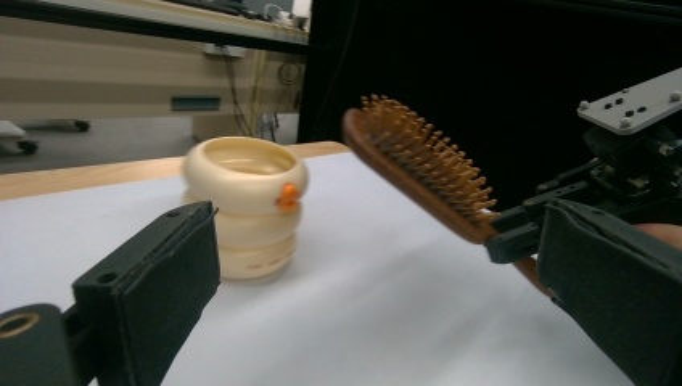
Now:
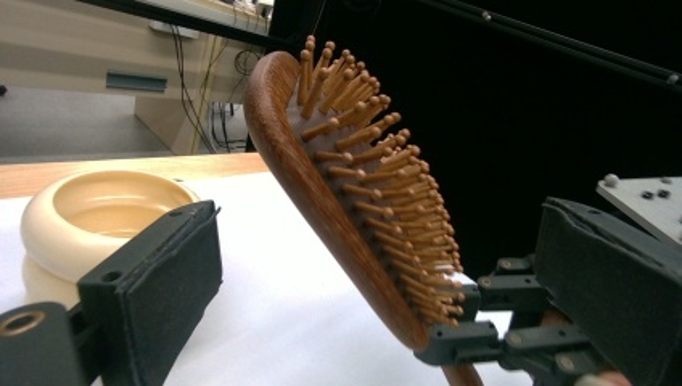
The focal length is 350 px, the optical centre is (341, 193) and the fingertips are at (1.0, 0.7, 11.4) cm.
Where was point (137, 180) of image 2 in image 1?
[245, 147]
